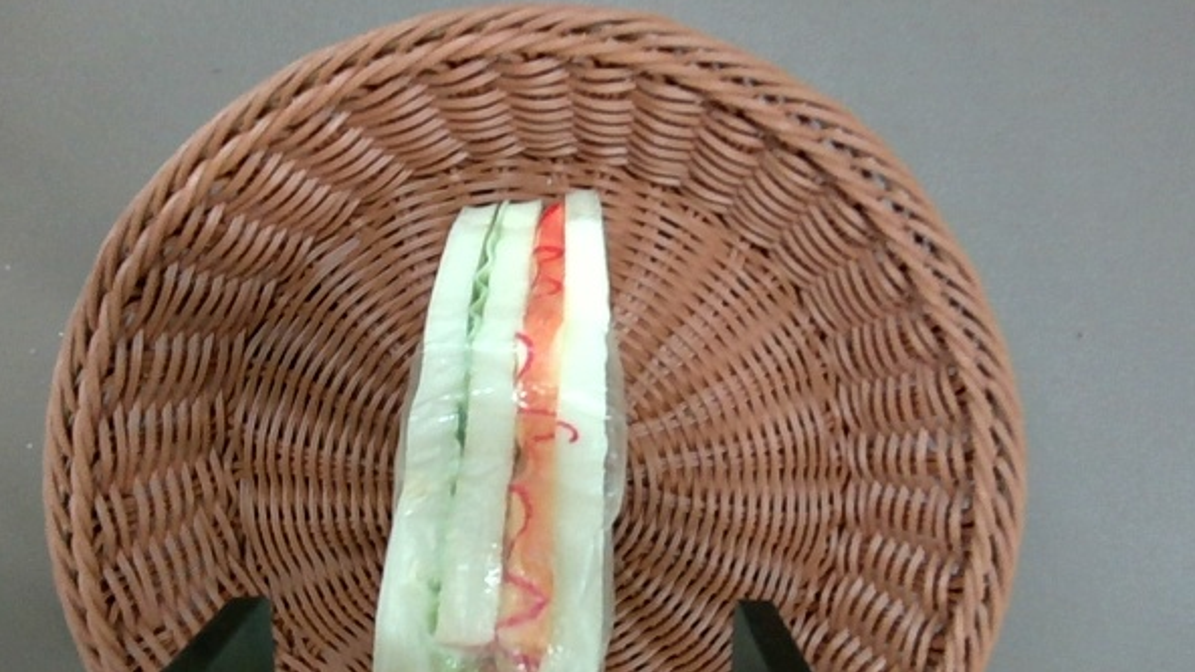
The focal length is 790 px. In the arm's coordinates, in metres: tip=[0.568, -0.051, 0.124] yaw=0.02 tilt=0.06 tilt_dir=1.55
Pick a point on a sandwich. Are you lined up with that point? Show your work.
Sandwich: at (501, 495)
Going straight down, the gripper lands at: (508, 612)
Gap right in the image ~ -0.003 m
Gap up in the image ~ 0.021 m
Image right, in the arm's axes = (cos(yaw), sin(yaw)) = (cos(0.02), sin(0.02)) = (1.000, 0.020)
Image up, in the arm's axes = (-sin(yaw), cos(yaw)) = (-0.020, 1.000)
Move = gap right * image right + gap up * image up = -0.003 * (1.000, 0.020) + 0.021 * (-0.020, 1.000) = (-0.003, 0.021) m
Target = tip + move = (0.568, -0.051) + (-0.003, 0.021) = (0.565, -0.030) m
Distance to move = sqrt((-0.003)**2 + 0.021**2) = 0.021 m
Lined up (within 0.02 m)? 0.021 >= 0.02, so no
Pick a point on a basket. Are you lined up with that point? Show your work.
Basket: at (219, 271)
Going straight down, the gripper lands at: (508, 612)
Gap right in the image ~ -0.097 m
Gap up in the image ~ 0.073 m
Image right, in the arm's axes = (cos(yaw), sin(yaw)) = (cos(0.02), sin(0.02)) = (1.000, 0.020)
Image up, in the arm's axes = (-sin(yaw), cos(yaw)) = (-0.020, 1.000)
Move = gap right * image right + gap up * image up = -0.097 * (1.000, 0.020) + 0.073 * (-0.020, 1.000) = (-0.098, 0.071) m
Target = tip + move = (0.568, -0.051) + (-0.098, 0.071) = (0.470, 0.020) m
Distance to move = sqrt((-0.098)**2 + 0.071**2) = 0.121 m
Lined up (within 0.02 m)? 0.121 >= 0.02, so no
